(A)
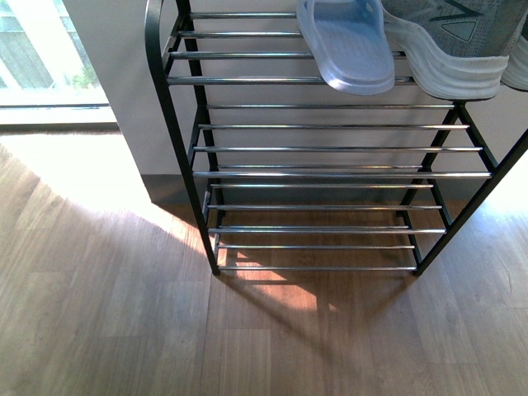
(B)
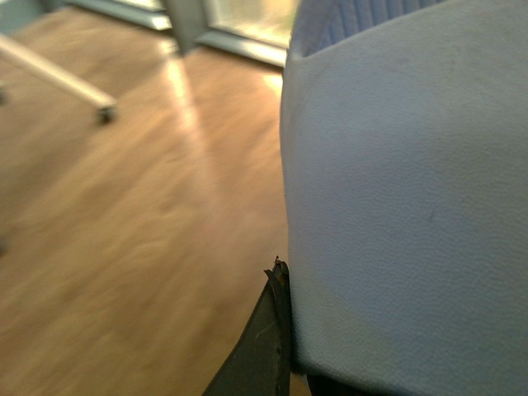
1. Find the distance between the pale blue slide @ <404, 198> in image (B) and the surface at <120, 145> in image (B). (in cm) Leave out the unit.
95.0
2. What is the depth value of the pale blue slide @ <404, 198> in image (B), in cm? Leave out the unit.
6.4
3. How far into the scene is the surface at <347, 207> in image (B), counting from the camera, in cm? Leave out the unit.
6.8
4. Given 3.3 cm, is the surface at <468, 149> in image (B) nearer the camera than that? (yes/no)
No.
